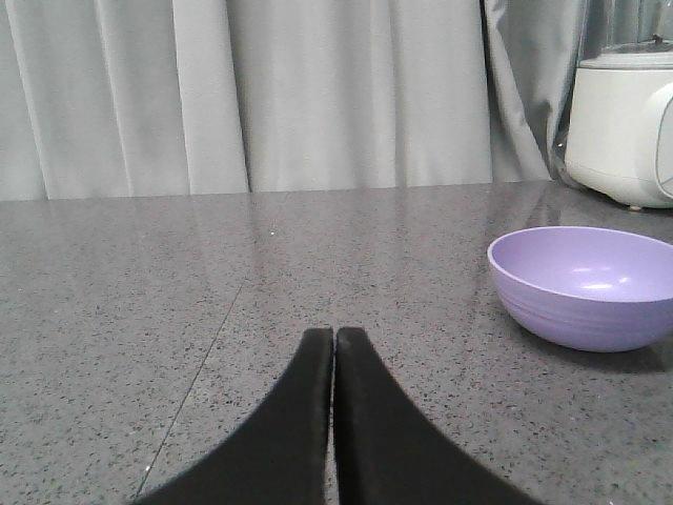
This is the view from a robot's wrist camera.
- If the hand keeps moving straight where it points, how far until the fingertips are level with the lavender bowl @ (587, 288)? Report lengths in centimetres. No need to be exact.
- 26 cm.
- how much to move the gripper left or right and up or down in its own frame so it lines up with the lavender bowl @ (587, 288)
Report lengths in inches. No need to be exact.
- 8 in to the right, 5 in down.
